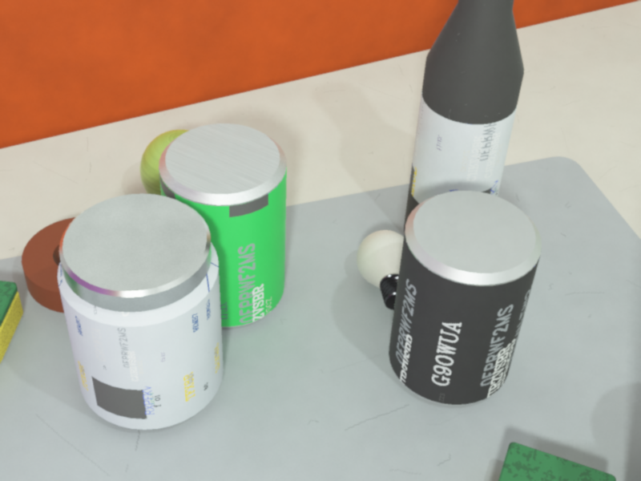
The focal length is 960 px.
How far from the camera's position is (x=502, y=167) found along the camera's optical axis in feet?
2.048

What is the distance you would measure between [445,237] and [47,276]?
25.7 cm

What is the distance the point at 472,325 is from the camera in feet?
1.693

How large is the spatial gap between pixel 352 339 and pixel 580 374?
14.1 centimetres

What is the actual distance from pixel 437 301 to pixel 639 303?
0.640ft

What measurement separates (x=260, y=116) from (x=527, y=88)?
231 millimetres

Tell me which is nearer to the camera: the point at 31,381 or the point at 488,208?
the point at 488,208

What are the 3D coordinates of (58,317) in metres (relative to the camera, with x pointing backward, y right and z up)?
(-0.608, -0.165, -0.049)

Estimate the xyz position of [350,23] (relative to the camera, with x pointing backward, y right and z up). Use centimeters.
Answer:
(-102.9, 3.2, 23.2)

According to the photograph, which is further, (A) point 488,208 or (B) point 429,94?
(B) point 429,94

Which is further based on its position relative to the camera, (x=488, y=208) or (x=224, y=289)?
(x=224, y=289)

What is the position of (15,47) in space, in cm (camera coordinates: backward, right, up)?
(-87.8, -27.8, 17.6)

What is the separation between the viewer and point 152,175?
652 millimetres

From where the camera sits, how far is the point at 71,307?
1.612ft

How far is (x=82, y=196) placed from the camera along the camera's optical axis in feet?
2.285

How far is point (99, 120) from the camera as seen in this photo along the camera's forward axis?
96.9cm

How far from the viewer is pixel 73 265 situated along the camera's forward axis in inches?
19.05

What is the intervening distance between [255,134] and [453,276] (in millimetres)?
155

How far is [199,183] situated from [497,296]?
175 mm

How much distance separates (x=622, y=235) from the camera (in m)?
0.686

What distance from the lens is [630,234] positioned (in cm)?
68.6
